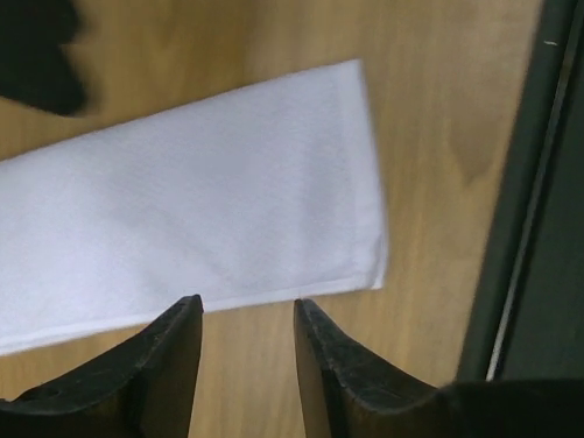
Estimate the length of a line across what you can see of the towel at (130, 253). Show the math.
Physical size ≈ 11.9 cm
Edges: (107, 129), (143, 321)
Size in pixels = sqrt((143 - 107)^2 + (321 - 129)^2) = 195 px
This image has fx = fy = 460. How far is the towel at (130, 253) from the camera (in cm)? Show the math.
Distance = focal length * physical size / size in pixels = 460 * 11.9 / 195 = 28.1 cm
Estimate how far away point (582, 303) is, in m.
0.228
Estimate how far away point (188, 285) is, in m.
0.276
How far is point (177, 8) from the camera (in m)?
0.245
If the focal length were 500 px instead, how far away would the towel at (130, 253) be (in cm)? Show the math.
Distance = focal length * physical size / size in pixels = 500 * 11.9 / 195 = 30.5 cm
